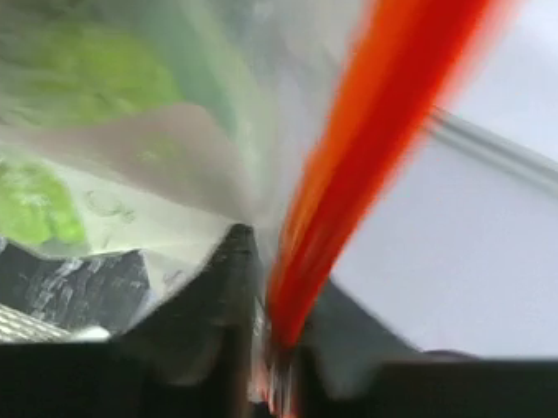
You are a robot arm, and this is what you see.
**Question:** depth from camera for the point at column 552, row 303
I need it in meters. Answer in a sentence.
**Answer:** In this image, the depth of the point at column 552, row 303 is roughly 0.832 m.

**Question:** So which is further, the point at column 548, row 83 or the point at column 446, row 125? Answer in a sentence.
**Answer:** Of the point at column 548, row 83 and the point at column 446, row 125, the one with the larger depth is the point at column 446, row 125.

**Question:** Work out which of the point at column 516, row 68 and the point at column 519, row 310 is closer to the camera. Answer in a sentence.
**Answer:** From the camera's viewpoint, the closer of the point at column 516, row 68 and the point at column 519, row 310 is the point at column 516, row 68.

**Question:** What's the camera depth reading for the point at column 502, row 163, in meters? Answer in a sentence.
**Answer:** From the viewpoint of this photo, the point at column 502, row 163 is 0.842 m away.

